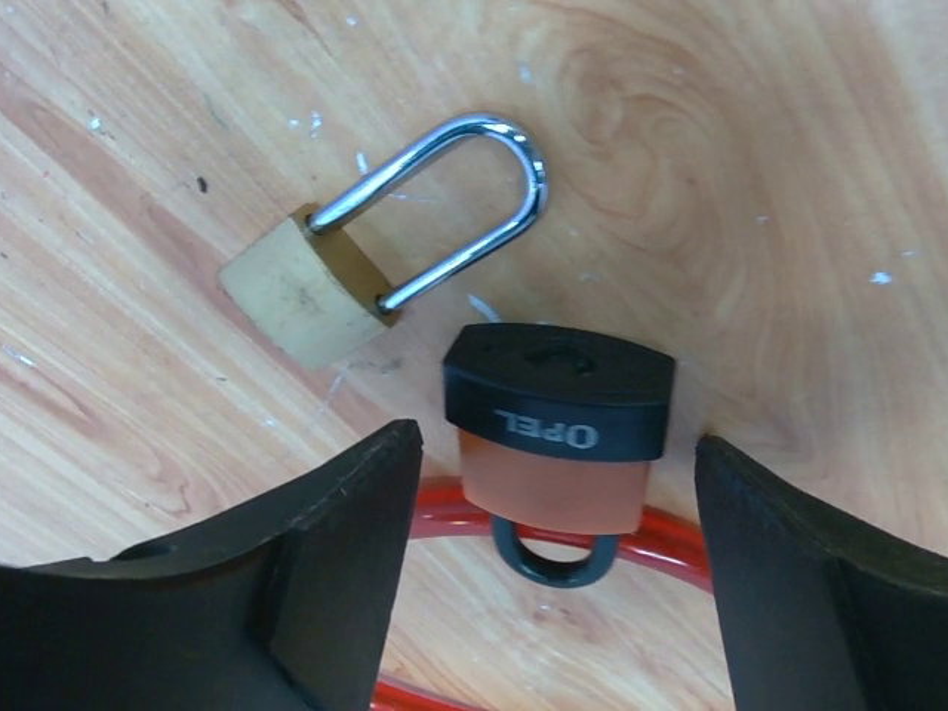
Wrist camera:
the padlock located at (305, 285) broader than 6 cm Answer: no
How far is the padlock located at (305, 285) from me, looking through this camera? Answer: The depth is 13.0 cm.
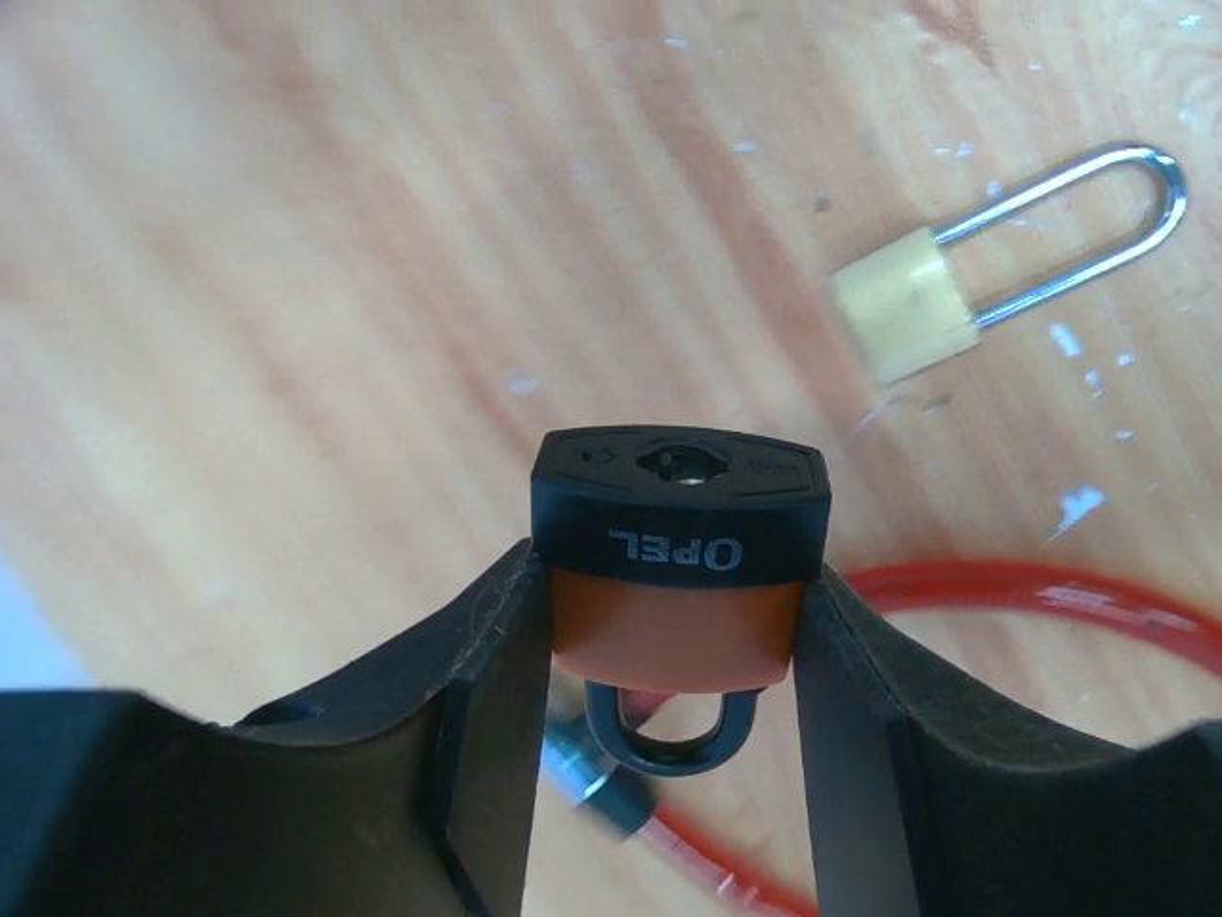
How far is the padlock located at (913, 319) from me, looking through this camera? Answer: The depth is 18.8 cm.
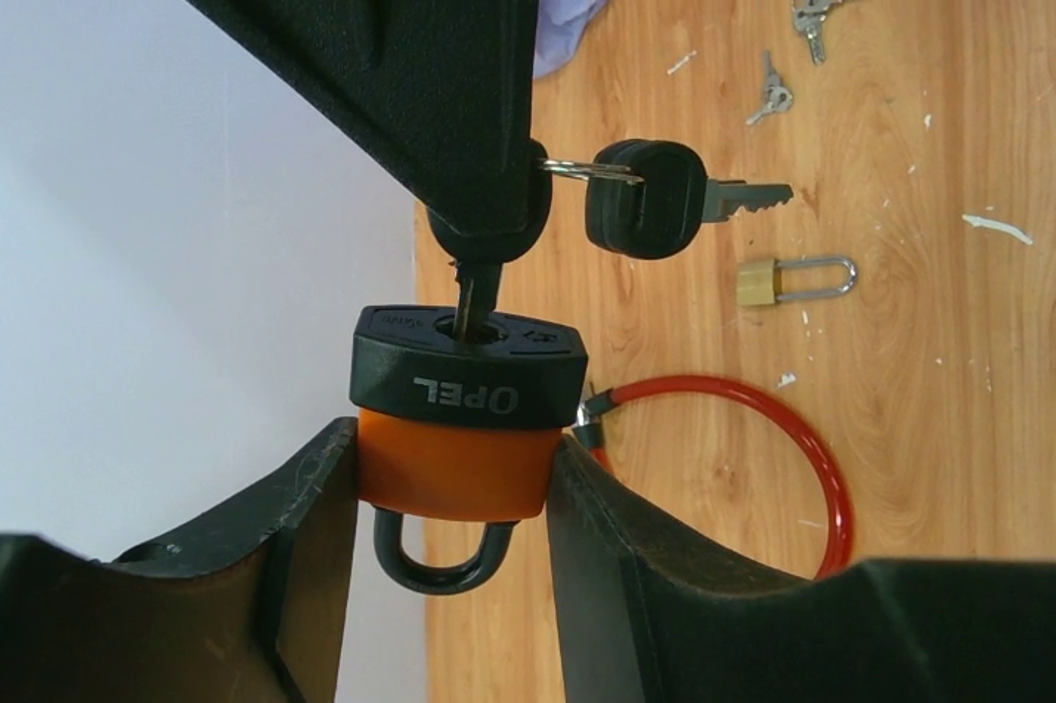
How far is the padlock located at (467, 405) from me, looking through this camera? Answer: The depth is 12.2 cm.
